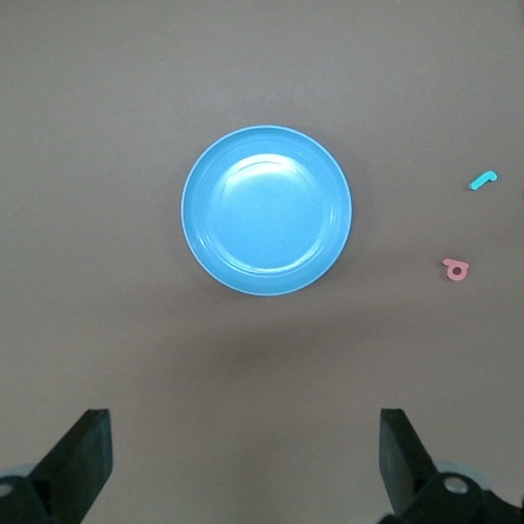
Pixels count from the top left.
Is the blue plate at (265, 209) beyond where the jaws end up after a 20 in advance along their pointing direction?
[A] No
[B] Yes
Answer: A
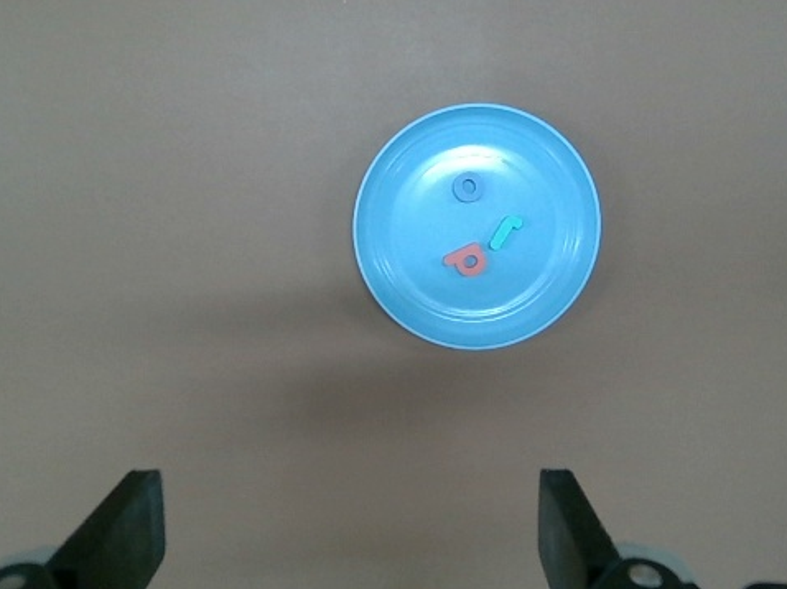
Is the blue plate at (478, 211) beyond where the jaws end up after a 9 in advance along their pointing direction?
[A] Yes
[B] No
Answer: A
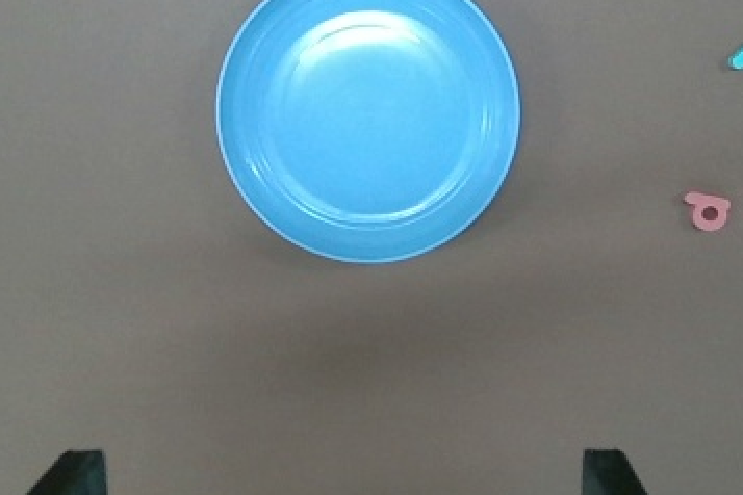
Is the blue plate at (365, 100) beyond where the jaws end up after a 30 in advance along their pointing direction?
[A] Yes
[B] No
Answer: B
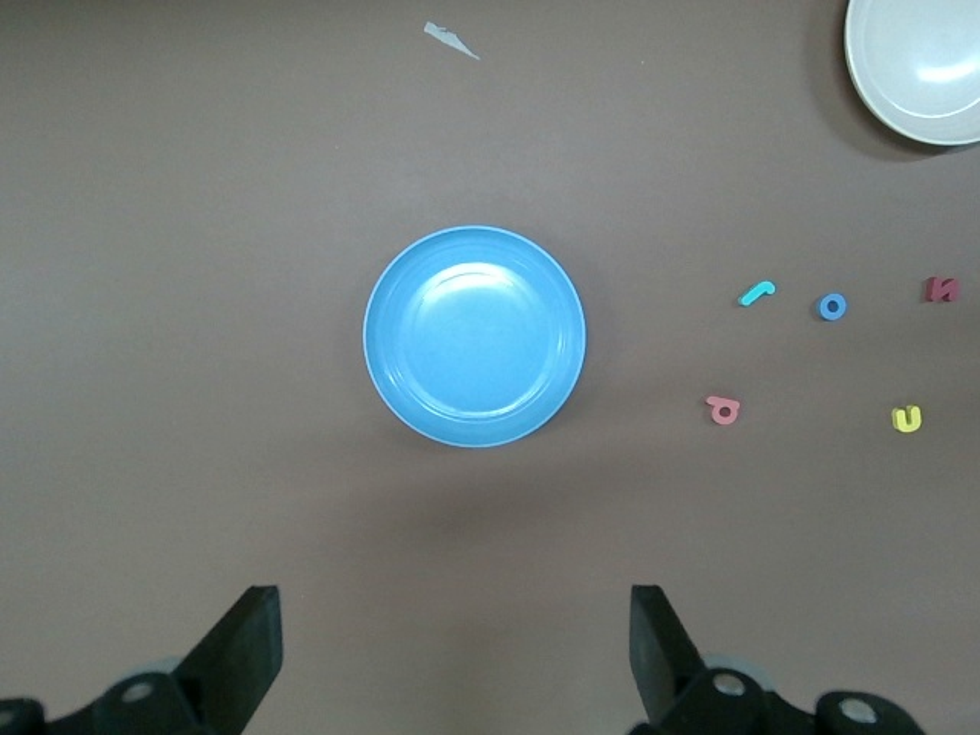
Is the blue plate at (475, 320) beyond where the jaws end up after a 9.3 in advance along their pointing direction?
[A] Yes
[B] No
Answer: A
